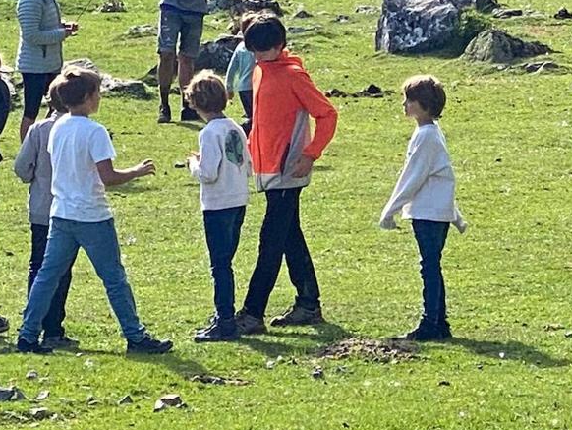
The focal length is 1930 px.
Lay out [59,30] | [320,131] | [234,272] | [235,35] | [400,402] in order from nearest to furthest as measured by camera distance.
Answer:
[400,402]
[320,131]
[234,272]
[59,30]
[235,35]

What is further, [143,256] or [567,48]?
[567,48]

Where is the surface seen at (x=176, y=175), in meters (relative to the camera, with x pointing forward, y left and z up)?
(25.57, 1.45, 0.52)

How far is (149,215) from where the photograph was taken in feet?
74.8

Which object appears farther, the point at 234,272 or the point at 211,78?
the point at 234,272

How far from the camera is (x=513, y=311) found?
1693 cm

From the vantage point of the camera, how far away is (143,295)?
1820cm

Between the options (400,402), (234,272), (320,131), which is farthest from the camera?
(234,272)

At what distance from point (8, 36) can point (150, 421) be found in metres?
24.7

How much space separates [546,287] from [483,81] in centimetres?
1445

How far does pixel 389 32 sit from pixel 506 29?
240cm

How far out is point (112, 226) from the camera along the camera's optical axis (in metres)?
15.5

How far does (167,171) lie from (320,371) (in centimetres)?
1158

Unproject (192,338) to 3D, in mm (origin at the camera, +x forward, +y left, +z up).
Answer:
(16010, 774, -1021)

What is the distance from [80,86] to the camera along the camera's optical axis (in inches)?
598

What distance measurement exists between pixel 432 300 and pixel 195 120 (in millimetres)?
14380

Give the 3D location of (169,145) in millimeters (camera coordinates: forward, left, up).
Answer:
(27697, 1670, 1002)

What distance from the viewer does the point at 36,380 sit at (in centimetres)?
1454

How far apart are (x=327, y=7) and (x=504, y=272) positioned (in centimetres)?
2174

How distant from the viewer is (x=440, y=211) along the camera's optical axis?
1573 cm

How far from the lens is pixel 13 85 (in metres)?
30.9

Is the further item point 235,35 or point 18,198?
point 235,35

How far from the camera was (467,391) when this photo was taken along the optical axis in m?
13.7
